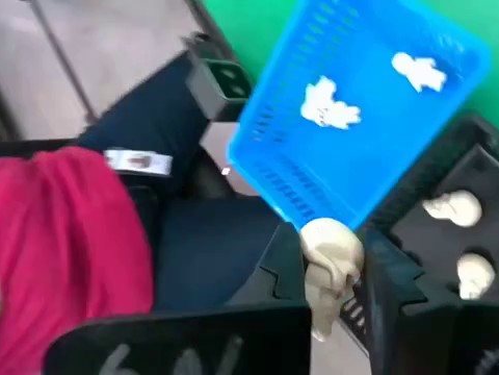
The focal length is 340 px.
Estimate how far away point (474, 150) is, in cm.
21.9
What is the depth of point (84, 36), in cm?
192.1
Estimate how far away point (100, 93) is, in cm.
189.7
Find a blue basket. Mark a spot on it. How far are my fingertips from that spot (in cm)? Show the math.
Where the fingertips would meet: pixel (332, 246), depth ≈ 10.9 cm
Blue basket: pixel (322, 171), depth ≈ 28.4 cm
Ahead = object depth - fingertip depth = 28.4 - 10.9 = 17.5 cm
Right of the fingertips ≈ 0.9 cm
Down from the fingertips ≈ -3.3 cm
Total distance = √(ahead² + right² + down²) = √(17.5² + 0.9² + (-3.3)²) = 17.8 cm
